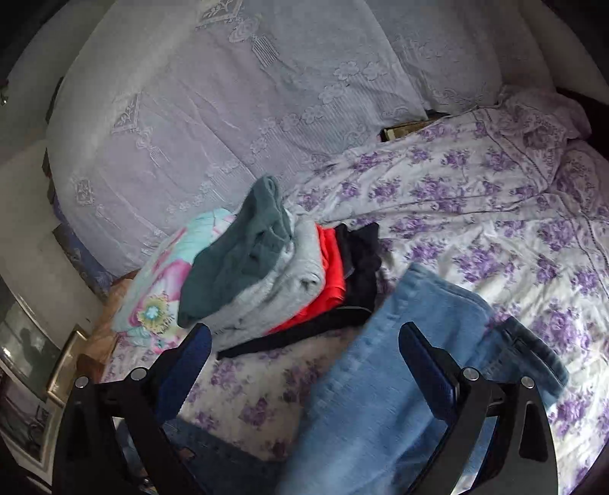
| straight-line distance pixel 294,153 to the flowered pink-and-aqua garment @ 160,286 | 44 centimeters |
| pixel 123,147 depth | 54 centimeters |
| pixel 301,165 observed depth | 53 centimeters |
| true distance pixel 191,104 to pixel 412,199 | 59 centimeters |
| the flowered pink-and-aqua garment @ 160,286 camera distance | 47 centimeters |
| pixel 412,199 camera range | 36 centimeters |
| extra depth of pixel 191,104 over pixel 485,142 | 15 centimeters |
